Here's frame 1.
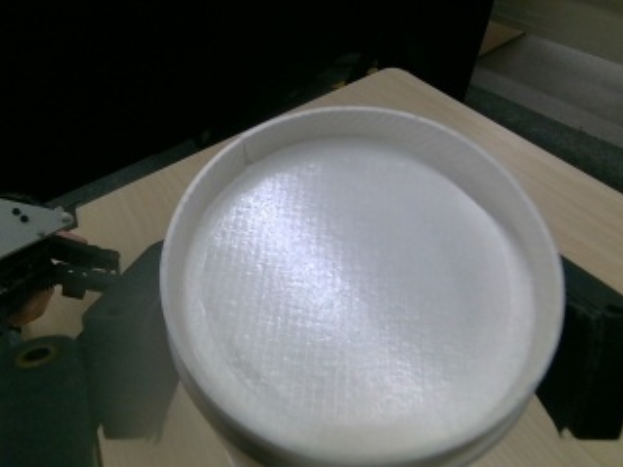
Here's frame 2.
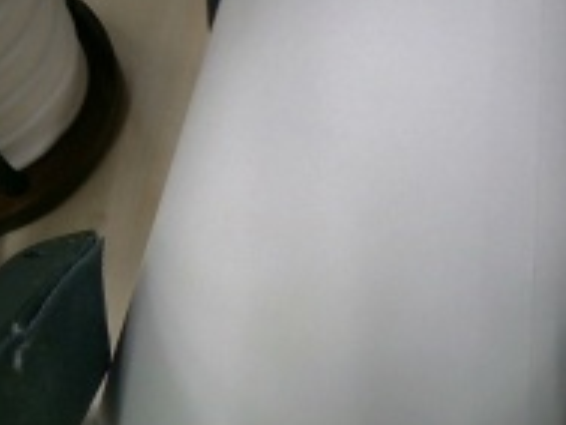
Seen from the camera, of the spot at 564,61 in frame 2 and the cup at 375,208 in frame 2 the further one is the spot at 564,61 in frame 2.
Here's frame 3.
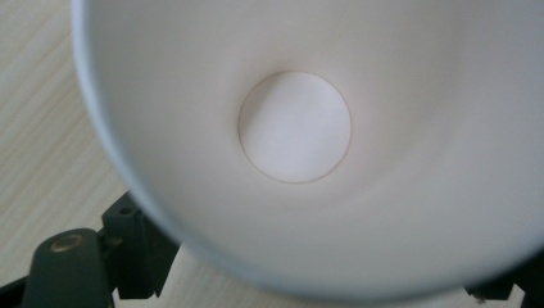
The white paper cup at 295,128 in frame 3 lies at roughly 5.9 inches from the camera.
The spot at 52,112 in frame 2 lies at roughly 7.8 inches from the camera.
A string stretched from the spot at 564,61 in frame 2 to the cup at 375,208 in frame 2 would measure 1.7 inches.
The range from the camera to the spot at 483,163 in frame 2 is 2.9 inches.
